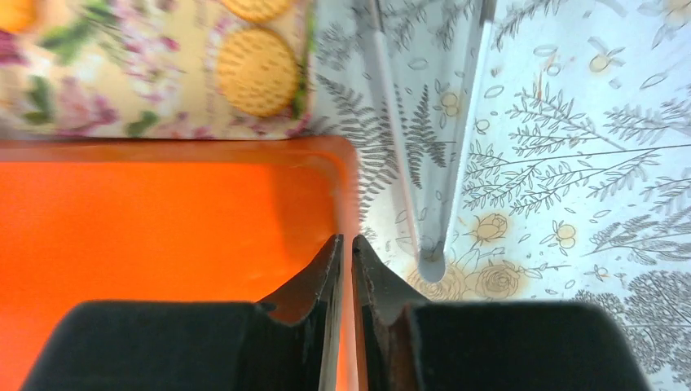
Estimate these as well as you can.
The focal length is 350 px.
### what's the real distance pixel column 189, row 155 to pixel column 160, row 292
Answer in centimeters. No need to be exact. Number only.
8

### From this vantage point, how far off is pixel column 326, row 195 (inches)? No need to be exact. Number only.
6

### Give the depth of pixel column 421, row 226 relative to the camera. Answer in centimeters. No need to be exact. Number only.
23

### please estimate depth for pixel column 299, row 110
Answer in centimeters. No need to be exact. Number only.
21

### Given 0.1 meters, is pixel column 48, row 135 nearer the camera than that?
Nope.

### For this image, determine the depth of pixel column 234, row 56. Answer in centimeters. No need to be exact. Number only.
20

